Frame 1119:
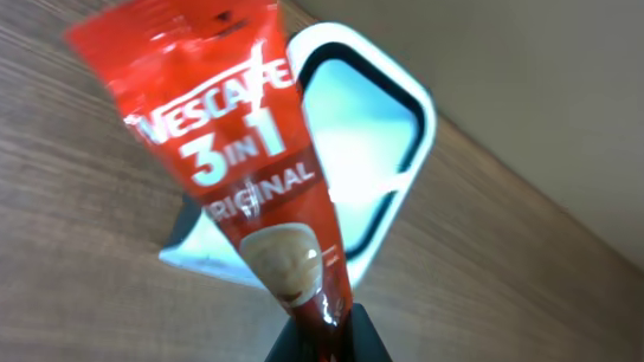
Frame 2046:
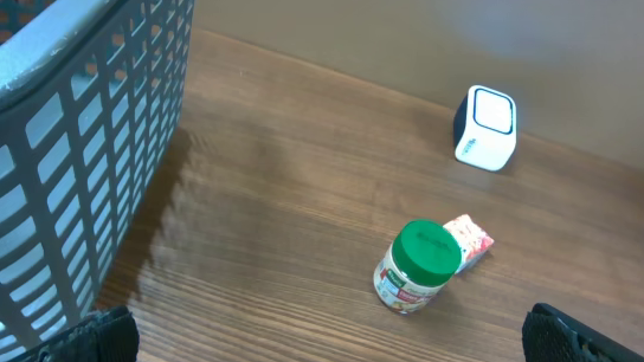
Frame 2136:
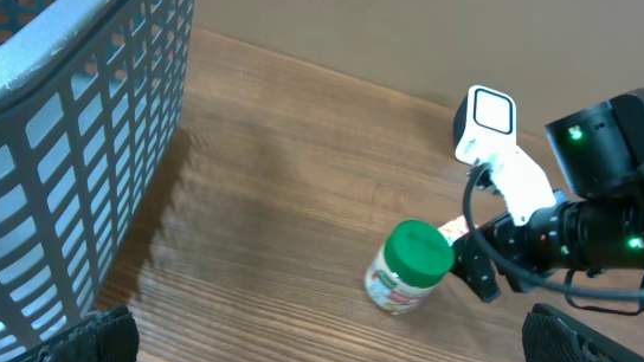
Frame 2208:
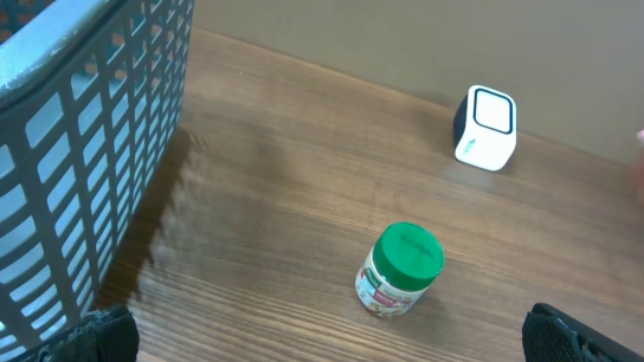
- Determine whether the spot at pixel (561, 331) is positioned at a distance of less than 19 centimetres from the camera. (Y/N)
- Y
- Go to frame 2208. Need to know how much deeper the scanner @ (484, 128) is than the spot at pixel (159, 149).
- around 19.4 centimetres
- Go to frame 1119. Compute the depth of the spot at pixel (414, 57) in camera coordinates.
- around 27.3 centimetres
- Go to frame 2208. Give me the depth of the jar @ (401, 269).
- around 34.9 centimetres
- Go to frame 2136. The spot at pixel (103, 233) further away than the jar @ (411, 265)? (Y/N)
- N
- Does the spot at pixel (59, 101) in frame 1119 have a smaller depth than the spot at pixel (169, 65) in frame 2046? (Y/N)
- Y
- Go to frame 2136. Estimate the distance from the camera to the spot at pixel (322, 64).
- around 75.3 centimetres
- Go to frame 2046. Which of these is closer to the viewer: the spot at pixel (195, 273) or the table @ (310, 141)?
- the spot at pixel (195, 273)
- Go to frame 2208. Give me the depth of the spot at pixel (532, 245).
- around 53.8 centimetres
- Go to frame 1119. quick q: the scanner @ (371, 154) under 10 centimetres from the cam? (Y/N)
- N
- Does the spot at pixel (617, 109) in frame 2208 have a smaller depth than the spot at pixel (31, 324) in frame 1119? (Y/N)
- N
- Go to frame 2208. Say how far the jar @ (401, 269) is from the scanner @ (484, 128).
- around 36.3 centimetres
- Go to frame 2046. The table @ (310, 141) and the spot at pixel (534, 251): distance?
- around 35.9 centimetres
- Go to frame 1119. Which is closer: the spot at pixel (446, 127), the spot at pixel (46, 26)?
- the spot at pixel (46, 26)
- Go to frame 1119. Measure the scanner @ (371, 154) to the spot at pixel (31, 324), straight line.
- around 16.8 centimetres
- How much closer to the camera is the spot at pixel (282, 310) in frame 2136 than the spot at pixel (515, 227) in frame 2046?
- 17.5 centimetres
